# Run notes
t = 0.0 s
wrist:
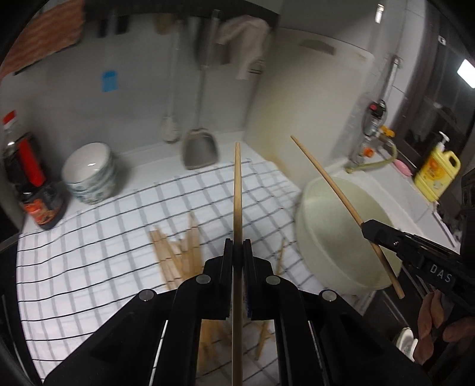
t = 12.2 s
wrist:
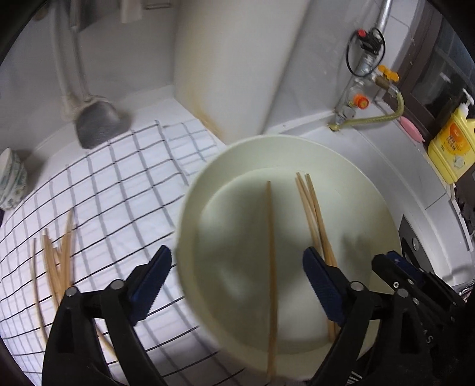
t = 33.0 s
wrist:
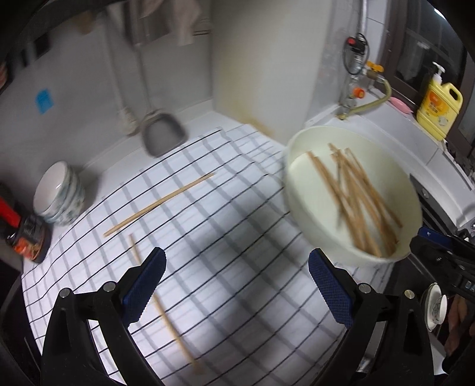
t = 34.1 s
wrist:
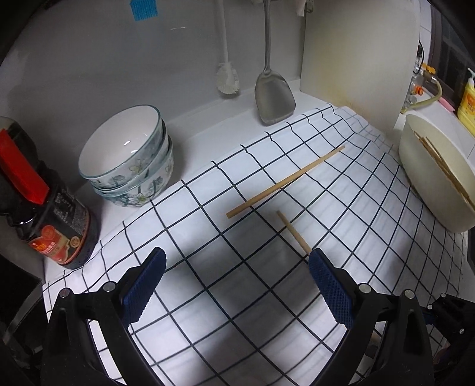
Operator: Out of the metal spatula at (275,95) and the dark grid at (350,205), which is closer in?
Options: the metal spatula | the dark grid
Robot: the dark grid
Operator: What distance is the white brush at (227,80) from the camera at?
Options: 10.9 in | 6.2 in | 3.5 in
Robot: 10.9 in
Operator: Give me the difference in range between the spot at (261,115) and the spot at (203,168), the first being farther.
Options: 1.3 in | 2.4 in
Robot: 2.4 in
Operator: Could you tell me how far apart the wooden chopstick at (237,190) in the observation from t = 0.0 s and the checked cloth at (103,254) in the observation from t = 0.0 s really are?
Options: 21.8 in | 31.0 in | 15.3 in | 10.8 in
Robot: 10.8 in
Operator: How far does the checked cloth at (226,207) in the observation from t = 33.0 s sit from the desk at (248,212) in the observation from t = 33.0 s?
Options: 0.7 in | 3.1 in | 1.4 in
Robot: 1.4 in
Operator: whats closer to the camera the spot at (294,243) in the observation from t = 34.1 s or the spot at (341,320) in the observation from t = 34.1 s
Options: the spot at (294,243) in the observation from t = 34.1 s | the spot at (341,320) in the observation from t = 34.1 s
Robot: the spot at (341,320) in the observation from t = 34.1 s
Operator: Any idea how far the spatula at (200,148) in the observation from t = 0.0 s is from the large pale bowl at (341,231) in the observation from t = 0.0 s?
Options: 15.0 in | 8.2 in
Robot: 15.0 in
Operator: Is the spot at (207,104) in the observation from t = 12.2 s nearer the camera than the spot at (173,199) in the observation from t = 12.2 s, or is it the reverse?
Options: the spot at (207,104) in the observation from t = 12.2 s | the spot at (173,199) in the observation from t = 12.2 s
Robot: the spot at (173,199) in the observation from t = 12.2 s
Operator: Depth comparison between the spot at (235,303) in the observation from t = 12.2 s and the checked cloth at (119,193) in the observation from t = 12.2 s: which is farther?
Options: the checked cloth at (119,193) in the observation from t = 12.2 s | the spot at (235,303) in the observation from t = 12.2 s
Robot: the checked cloth at (119,193) in the observation from t = 12.2 s
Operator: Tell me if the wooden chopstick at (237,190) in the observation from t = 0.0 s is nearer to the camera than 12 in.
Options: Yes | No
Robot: Yes
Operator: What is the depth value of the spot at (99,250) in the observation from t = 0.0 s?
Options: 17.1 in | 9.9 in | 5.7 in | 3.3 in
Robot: 9.9 in
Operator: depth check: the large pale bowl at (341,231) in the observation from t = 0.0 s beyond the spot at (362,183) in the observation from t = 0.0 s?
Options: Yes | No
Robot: No
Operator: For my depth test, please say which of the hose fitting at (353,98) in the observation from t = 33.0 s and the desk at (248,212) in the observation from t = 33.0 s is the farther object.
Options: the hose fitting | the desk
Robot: the hose fitting
